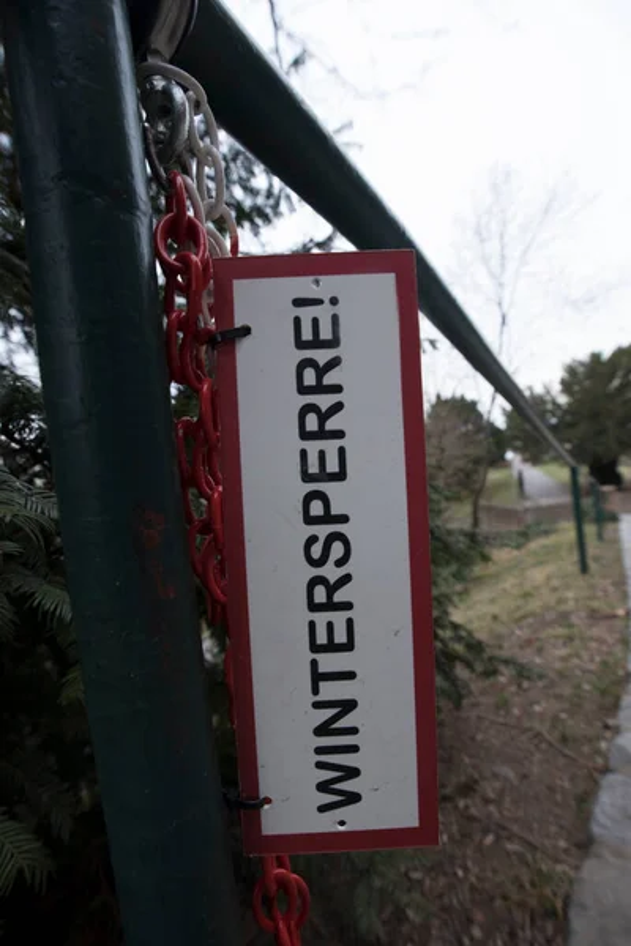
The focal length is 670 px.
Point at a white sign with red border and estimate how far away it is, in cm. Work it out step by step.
Location: (328, 549)
Opposite edges: (314, 256), (343, 847)
Size in the image = sqrt((343 - 314)**2 + (847 - 256)**2) = 592 px
Real size ~ 30.0 cm
Distance from the camera = focal length * real size / size in the image = 670 * 30.0 / 592 = 34.0 cm
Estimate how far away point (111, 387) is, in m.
0.28
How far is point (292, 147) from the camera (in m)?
0.40
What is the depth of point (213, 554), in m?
0.33
